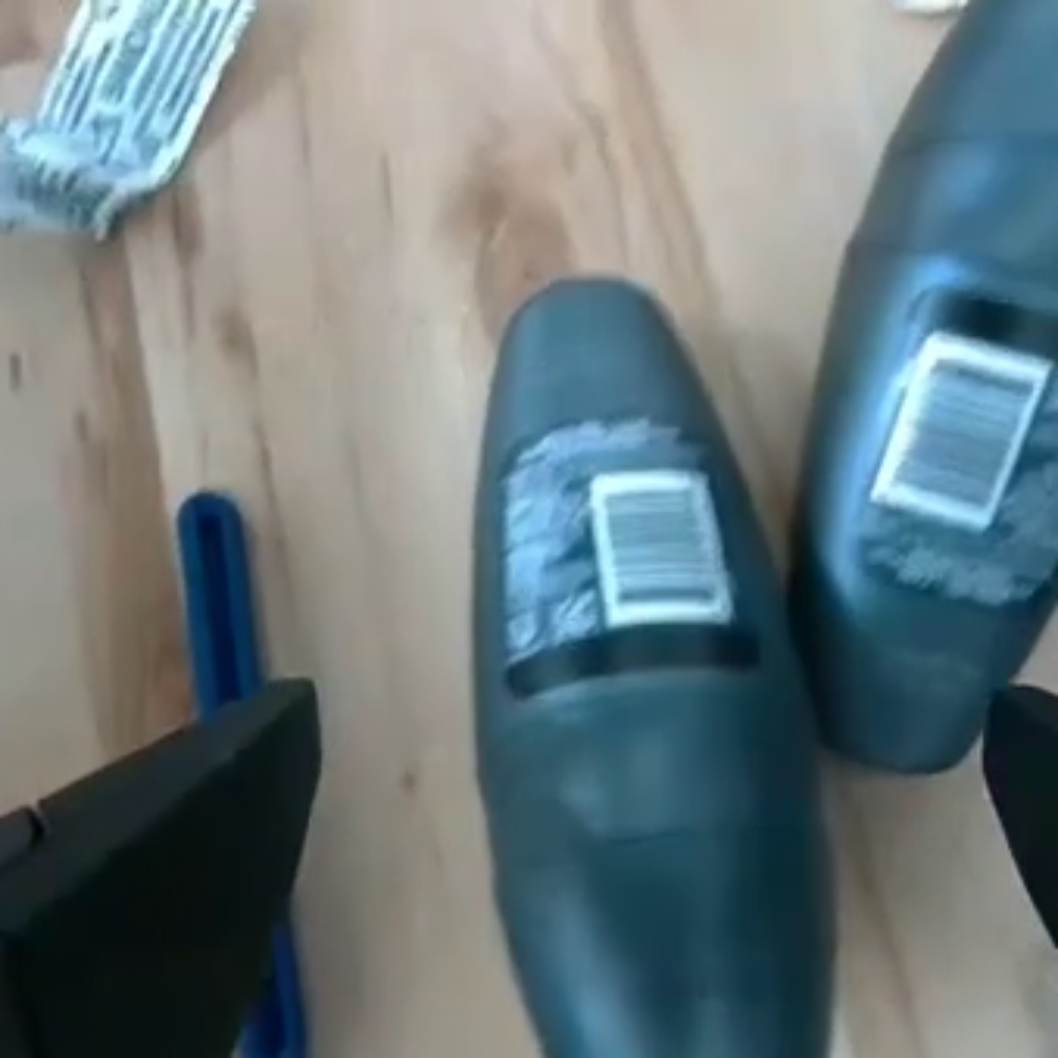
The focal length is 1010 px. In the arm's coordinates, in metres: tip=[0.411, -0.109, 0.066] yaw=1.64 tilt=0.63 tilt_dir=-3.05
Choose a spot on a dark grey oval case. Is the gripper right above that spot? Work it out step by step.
Dark grey oval case: at (635, 778)
Where the gripper would land: (652, 757)
Offset right in the image ≈ -0.002 m
Offset up in the image ≈ -0.002 m
Image right, in the arm's axes = (cos(yaw), sin(yaw)) = (cos(1.64), sin(1.64)) = (-0.069, 0.998)
Image up, in the arm's axes = (-sin(yaw), cos(yaw)) = (-0.998, -0.069)
Move = offset right · image right + offset up · image up = -0.002 · (-0.069, 0.998) + (-0.002) · (-0.998, -0.069) = (0.002, -0.002) m
Goal = tip + move = (0.411, -0.109) + (0.002, -0.002) = (0.413, -0.111) m
Length of the move = √(0.002² + (-0.002)²) = 0.003 m
Lined up (within 0.02 m)? 0.003 < 0.02, so yes
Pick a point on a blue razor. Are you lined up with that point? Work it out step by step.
Blue razor: at (213, 625)
Where the gripper would land: (652, 757)
Offset right in the image ≈ -0.067 m
Offset up in the image ≈ 0.024 m
Image right, in the arm's axes = (cos(yaw), sin(yaw)) = (cos(1.64), sin(1.64)) = (-0.069, 0.998)
Image up, in the arm's axes = (-sin(yaw), cos(yaw)) = (-0.998, -0.069)
Move = offset right · image right + offset up · image up = -0.067 · (-0.069, 0.998) + 0.024 · (-0.998, -0.069) = (-0.019, -0.069) m
Goal = tip + move = (0.411, -0.109) + (-0.019, -0.069) = (0.392, -0.178) m
Length of the move = √((-0.019)² + (-0.069)²) = 0.072 m
Lined up (within 0.02 m)? 0.072 ≥ 0.02, so no
